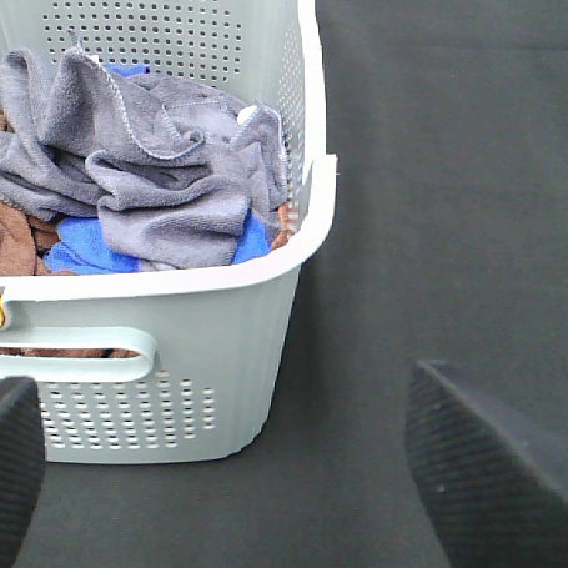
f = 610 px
The gap from the gripper tips to the grey basket seen at (197, 341) is around 5.3 in.
